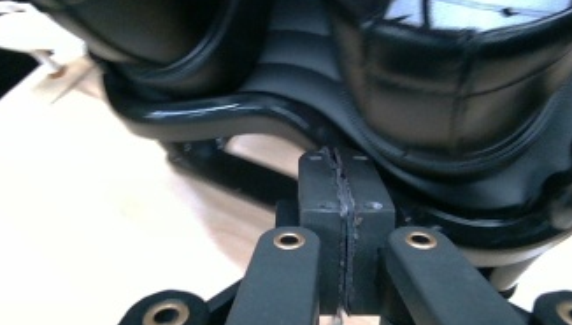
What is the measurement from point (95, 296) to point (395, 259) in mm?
272

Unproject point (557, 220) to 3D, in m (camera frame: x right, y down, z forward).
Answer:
(0.094, 0.020, 0.128)

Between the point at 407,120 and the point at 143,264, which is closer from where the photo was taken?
the point at 407,120

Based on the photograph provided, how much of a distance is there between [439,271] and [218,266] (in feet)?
0.733

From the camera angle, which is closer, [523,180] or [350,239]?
[350,239]

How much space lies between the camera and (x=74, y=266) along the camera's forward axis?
0.973ft

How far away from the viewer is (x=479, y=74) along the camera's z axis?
0.098 meters

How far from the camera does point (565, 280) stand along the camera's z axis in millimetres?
215

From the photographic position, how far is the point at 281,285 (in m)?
0.063

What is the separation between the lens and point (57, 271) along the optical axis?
0.298m

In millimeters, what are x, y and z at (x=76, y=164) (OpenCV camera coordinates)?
(-193, 2, 357)

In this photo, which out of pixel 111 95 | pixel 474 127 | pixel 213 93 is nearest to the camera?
pixel 474 127

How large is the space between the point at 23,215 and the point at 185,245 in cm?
16.3

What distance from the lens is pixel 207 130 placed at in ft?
0.674

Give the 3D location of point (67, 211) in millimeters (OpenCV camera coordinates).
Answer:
(-185, 42, 328)

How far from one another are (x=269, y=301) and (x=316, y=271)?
0.035 ft

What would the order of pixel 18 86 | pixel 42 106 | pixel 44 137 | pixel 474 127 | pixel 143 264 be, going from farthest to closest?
pixel 18 86, pixel 42 106, pixel 44 137, pixel 143 264, pixel 474 127

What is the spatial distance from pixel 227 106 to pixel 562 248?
0.216 meters

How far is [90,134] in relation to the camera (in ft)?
1.229

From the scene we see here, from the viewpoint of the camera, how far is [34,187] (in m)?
0.353

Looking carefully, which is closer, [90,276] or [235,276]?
[235,276]

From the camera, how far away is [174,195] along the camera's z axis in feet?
1.022

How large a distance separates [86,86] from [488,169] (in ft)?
1.354
